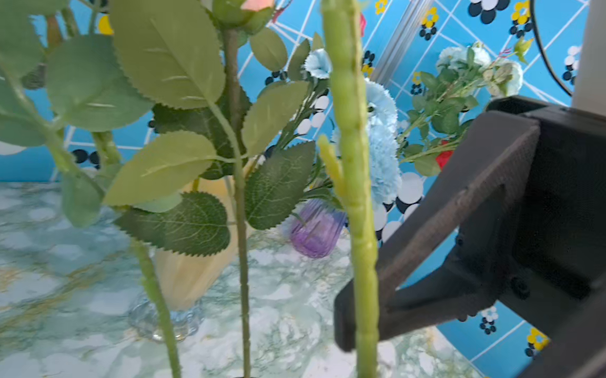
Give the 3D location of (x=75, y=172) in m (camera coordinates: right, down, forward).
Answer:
(-0.087, -0.006, 0.155)

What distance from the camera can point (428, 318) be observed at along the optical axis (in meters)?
0.10

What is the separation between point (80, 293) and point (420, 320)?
0.51 meters

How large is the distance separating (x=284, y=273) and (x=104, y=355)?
32.7 cm

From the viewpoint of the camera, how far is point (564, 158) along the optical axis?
9.5cm

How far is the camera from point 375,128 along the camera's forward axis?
30.2 cm

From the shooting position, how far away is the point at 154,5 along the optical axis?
12.7cm

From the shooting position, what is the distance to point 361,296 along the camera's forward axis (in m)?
0.07

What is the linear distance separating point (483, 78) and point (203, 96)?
2.145 feet

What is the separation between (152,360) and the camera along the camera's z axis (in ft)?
1.51

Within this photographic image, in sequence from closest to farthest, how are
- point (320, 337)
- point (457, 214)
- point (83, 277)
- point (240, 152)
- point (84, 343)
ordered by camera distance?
1. point (457, 214)
2. point (240, 152)
3. point (84, 343)
4. point (83, 277)
5. point (320, 337)

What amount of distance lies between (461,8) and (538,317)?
34.04 inches

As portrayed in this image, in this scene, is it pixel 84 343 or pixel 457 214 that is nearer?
pixel 457 214

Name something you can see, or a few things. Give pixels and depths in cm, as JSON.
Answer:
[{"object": "yellow vase", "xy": [191, 282], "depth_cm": 45.3}]

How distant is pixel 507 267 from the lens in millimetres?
118

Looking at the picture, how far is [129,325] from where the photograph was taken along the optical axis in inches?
19.17

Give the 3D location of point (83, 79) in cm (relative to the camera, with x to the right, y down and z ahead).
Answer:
(-7.4, -3.5, 13.9)

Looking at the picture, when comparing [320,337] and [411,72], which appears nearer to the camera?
[320,337]
